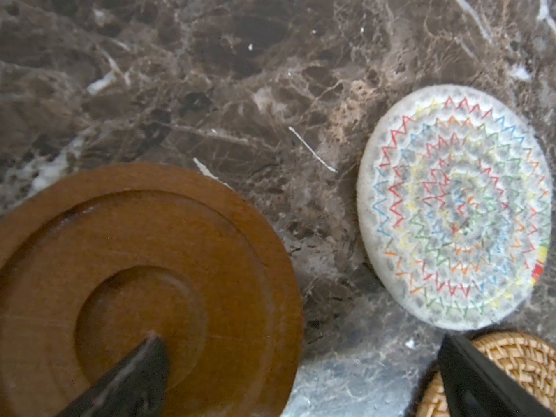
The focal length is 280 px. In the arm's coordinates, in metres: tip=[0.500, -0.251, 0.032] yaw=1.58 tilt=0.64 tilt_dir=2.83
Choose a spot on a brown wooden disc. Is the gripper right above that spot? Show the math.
Brown wooden disc: pixel (138, 250)
Spot straight below the gripper: (301, 356)
Error right in the image: about -0.053 m
Error up in the image: about 0.034 m
Image right, in the arm's axes = (cos(yaw), sin(yaw)) = (cos(1.58), sin(1.58)) = (-0.009, 1.000)
Image up, in the arm's axes = (-sin(yaw), cos(yaw)) = (-1.000, -0.009)
Move = error right * image right + error up * image up = -0.053 * (-0.009, 1.000) + 0.034 * (-1.000, -0.009) = (-0.034, -0.053) m
New position = tip + move = (0.500, -0.251) + (-0.034, -0.053) = (0.466, -0.304) m
Distance to move = sqrt((-0.034)^2 + (-0.053)^2) = 0.063 m
Lined up (within 0.02 m)? 0.063 >= 0.02, so no
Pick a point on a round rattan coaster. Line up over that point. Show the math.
Round rattan coaster: pixel (535, 364)
Spot straight below the gripper: (301, 356)
Error right in the image: about 0.117 m
Error up in the image: about -0.018 m
Image right, in the arm's axes = (cos(yaw), sin(yaw)) = (cos(1.58), sin(1.58)) = (-0.009, 1.000)
Image up, in the arm's axes = (-sin(yaw), cos(yaw)) = (-1.000, -0.009)
Move = error right * image right + error up * image up = 0.117 * (-0.009, 1.000) + (-0.018) * (-1.000, -0.009) = (0.017, 0.117) m
New position = tip + move = (0.500, -0.251) + (0.017, 0.117) = (0.517, -0.134) m
Distance to move = sqrt(0.017^2 + 0.117^2) = 0.118 m
Lined up before the move (within 0.02 m)? 0.118 >= 0.02, so no
